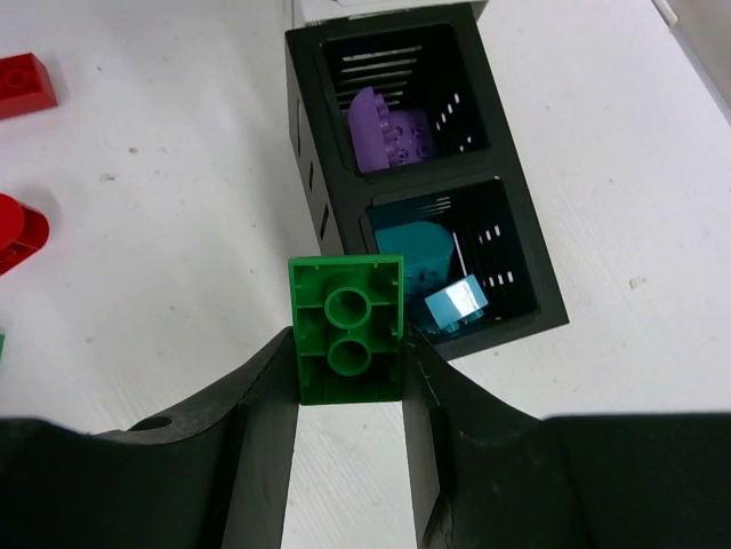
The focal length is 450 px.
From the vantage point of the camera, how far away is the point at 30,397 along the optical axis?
31.0cm

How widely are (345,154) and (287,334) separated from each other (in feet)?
0.411

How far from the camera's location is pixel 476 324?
0.817 feet

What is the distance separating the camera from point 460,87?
0.257 metres

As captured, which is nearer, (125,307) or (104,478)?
(104,478)

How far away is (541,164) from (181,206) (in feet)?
0.992

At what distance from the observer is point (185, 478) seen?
0.054 meters

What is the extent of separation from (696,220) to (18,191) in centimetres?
56.5

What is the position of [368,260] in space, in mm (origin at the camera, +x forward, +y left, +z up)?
(130, 0, 5)

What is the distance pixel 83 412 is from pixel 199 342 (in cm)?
9.1

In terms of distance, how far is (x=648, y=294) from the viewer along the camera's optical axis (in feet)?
1.295

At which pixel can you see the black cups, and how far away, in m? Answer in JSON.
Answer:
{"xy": [331, 217], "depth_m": 0.240}

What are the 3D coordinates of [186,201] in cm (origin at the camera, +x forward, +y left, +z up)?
(34.2, 13.8, 5.8)

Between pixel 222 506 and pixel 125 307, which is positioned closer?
pixel 222 506

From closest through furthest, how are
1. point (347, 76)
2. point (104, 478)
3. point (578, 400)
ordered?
point (104, 478)
point (347, 76)
point (578, 400)

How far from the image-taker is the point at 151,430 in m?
0.068

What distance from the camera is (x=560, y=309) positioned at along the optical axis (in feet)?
0.783

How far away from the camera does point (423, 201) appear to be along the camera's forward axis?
0.254 meters
